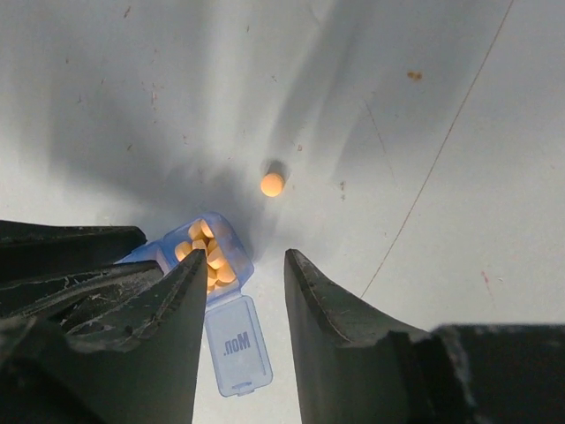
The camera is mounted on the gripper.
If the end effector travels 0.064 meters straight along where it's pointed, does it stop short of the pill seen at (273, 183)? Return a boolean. false
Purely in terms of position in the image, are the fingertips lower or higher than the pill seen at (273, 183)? The fingertips are lower in the image.
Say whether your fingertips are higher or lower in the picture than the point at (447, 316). The fingertips are higher in the picture.
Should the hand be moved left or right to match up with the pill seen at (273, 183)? My answer: right.
